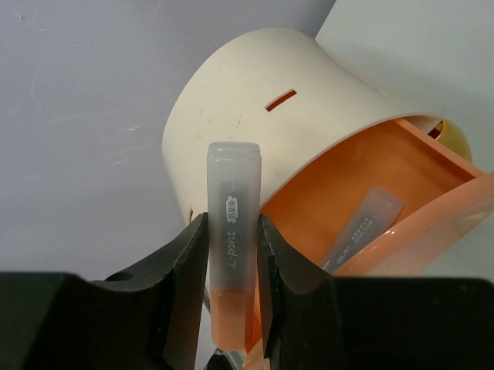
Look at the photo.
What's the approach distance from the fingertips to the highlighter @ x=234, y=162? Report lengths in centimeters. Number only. 0.8
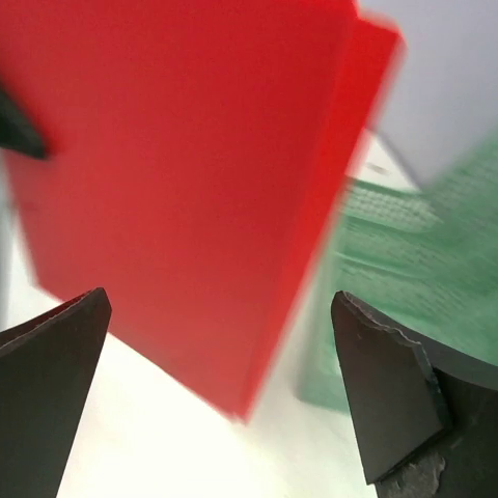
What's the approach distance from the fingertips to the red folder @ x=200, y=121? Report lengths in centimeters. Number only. 6.9
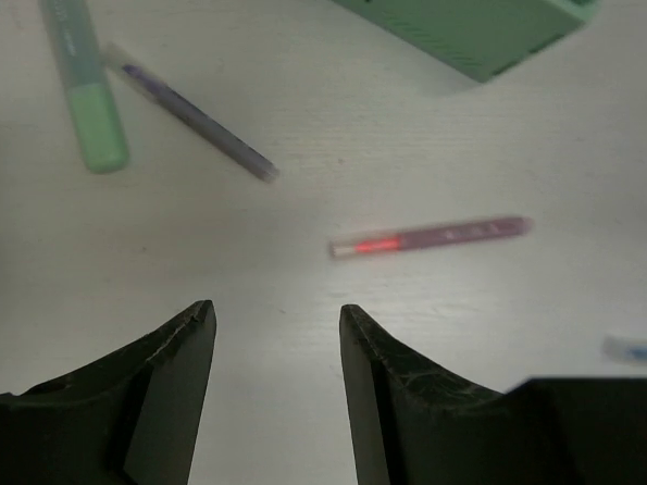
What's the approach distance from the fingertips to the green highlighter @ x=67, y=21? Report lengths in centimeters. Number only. 17.9
